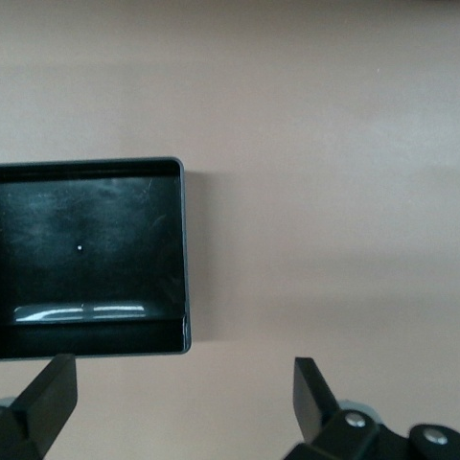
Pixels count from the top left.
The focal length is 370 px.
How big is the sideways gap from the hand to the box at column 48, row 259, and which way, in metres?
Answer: left by 0.222
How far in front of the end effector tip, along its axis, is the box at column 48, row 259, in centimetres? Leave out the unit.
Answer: 36.9
